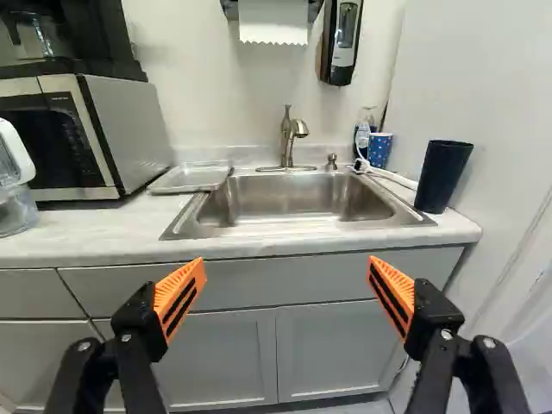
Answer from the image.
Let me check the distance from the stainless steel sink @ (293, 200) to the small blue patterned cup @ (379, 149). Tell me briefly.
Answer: Approximately 390 mm.
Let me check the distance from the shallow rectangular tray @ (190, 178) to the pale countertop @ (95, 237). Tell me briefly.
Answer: Approximately 371 mm.
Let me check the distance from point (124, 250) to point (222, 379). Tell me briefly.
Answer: Approximately 547 mm.
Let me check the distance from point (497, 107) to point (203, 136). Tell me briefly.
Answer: Approximately 931 mm.
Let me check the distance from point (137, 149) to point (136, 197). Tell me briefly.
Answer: Approximately 147 mm.
